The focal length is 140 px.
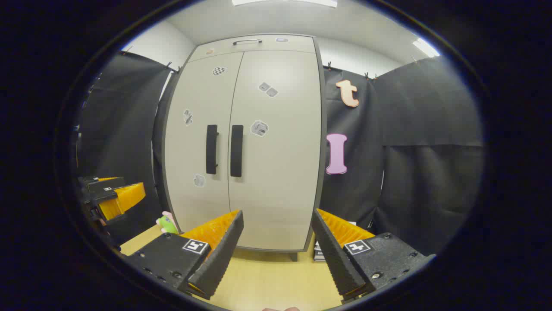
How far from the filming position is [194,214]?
15.87 inches

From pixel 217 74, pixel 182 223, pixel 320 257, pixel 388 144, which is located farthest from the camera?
pixel 388 144

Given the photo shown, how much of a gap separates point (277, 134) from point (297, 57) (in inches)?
12.27

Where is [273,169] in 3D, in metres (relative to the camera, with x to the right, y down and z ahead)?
(-0.010, 0.034, 0.375)

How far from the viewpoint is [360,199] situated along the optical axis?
94.1cm

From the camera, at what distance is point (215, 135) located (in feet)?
1.097

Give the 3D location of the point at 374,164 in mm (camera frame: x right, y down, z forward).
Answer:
(765, 52, 899)

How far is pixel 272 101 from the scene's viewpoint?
0.352 meters

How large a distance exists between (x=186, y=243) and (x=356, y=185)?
111.2 cm

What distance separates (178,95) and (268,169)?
43.1 cm

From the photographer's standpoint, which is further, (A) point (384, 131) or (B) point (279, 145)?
(A) point (384, 131)

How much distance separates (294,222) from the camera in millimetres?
398

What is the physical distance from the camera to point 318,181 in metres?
0.382

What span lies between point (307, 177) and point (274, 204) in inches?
5.20

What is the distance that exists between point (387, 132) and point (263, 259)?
1.265 m

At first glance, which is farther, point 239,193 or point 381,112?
point 381,112

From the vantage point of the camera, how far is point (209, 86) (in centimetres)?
34.7

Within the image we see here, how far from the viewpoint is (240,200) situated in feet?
1.276

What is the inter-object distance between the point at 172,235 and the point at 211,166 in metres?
0.297

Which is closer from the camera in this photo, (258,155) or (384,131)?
(258,155)

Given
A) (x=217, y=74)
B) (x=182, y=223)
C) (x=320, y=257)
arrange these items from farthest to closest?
1. (x=320, y=257)
2. (x=182, y=223)
3. (x=217, y=74)

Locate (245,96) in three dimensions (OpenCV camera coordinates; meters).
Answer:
(-0.089, -0.201, 0.351)

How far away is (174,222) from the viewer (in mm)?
534
